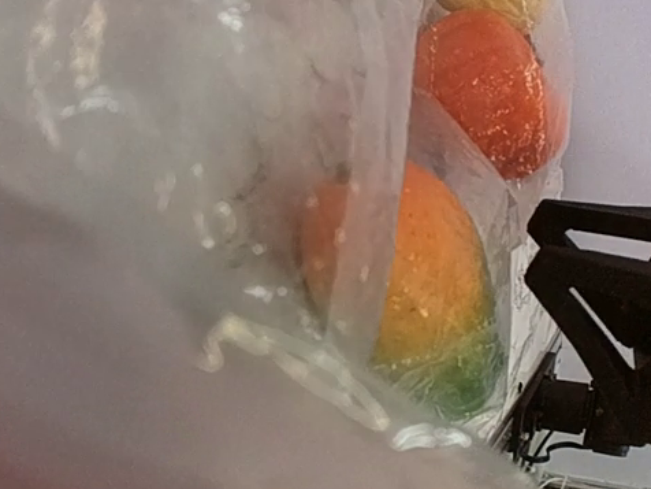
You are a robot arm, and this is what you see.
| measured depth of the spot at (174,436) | 103 millimeters |
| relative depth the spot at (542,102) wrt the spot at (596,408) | -249 millimeters |
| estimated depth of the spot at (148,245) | 101 millimeters |
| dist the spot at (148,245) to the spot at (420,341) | 77 millimeters |
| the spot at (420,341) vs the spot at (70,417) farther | the spot at (420,341) |
